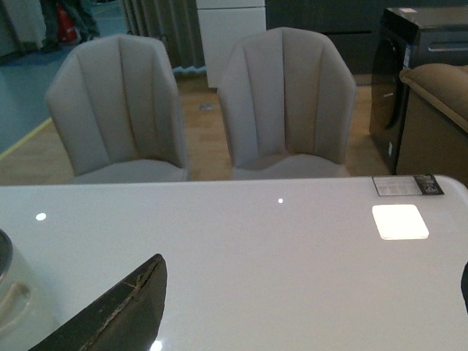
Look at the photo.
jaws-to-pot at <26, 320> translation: 27.8 centimetres left; 23.6 centimetres down; 17.7 centimetres forward
